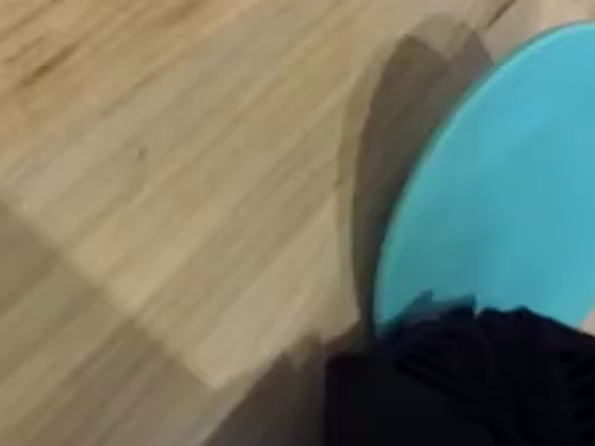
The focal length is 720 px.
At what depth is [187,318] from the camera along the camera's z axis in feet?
0.426

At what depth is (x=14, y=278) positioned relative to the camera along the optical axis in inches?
4.00

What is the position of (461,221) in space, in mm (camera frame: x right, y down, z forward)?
(42, 0, 186)

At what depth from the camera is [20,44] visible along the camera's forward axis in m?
0.101

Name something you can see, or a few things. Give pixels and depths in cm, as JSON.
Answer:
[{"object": "turquoise-blue plate", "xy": [532, 165], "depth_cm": 19.6}]

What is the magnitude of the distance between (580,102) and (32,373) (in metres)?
0.152

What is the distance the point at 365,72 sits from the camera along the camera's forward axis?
6.84 inches

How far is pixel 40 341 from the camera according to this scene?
10.6 centimetres

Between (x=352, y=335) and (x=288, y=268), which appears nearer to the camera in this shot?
(x=288, y=268)

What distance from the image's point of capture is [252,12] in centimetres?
14.0

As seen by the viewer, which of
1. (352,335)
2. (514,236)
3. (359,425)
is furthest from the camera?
(514,236)

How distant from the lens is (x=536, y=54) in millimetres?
173

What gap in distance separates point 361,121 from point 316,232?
3.1cm

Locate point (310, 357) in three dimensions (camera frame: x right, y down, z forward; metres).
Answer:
(0.003, 0.031, 0.163)

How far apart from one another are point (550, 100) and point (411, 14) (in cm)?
4.2

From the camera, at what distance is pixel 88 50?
4.32 inches

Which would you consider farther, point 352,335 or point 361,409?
point 352,335
